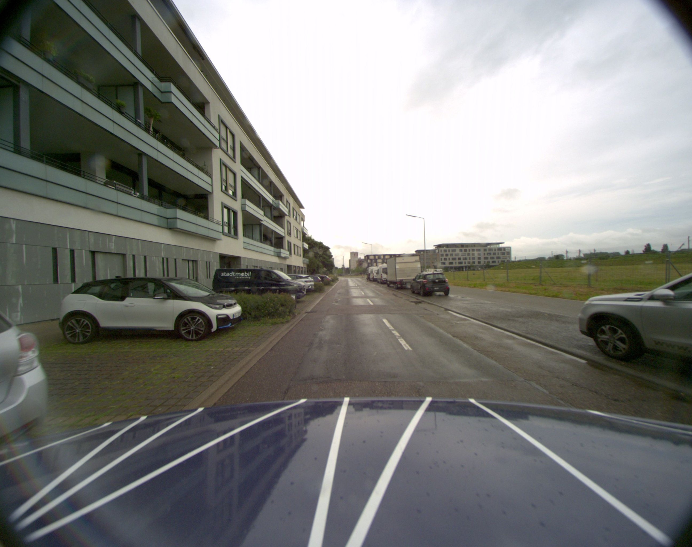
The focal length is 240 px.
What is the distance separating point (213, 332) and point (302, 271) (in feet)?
165

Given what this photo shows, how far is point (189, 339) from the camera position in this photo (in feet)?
18.9

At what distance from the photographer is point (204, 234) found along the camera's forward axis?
16.3 m

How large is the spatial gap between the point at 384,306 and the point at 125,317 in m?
9.18

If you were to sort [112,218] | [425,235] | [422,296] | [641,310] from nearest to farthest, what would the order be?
[641,310], [112,218], [422,296], [425,235]

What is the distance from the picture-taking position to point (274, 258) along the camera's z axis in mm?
33233

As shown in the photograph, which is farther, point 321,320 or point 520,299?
point 520,299

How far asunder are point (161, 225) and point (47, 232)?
530 cm

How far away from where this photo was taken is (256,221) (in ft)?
91.1

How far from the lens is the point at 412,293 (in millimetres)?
17501

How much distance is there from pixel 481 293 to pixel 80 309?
1646 cm

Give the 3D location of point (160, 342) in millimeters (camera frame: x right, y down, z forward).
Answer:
(-4934, 1733, 6408)

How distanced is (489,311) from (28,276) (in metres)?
15.5

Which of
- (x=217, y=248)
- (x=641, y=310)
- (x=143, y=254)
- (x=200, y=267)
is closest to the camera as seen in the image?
(x=641, y=310)

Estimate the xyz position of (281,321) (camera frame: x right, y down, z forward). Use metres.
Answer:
(-2.23, 1.55, 8.26)

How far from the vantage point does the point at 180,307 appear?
5.87 m

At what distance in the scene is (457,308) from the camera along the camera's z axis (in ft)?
33.9

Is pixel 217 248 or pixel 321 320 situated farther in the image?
pixel 217 248

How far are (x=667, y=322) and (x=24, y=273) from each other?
15.0 m

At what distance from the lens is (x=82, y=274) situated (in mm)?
9180

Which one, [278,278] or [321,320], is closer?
[321,320]

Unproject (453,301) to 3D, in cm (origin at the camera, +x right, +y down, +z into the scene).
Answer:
(538, 127, 1235)

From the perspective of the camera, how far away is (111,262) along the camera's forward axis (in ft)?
34.5
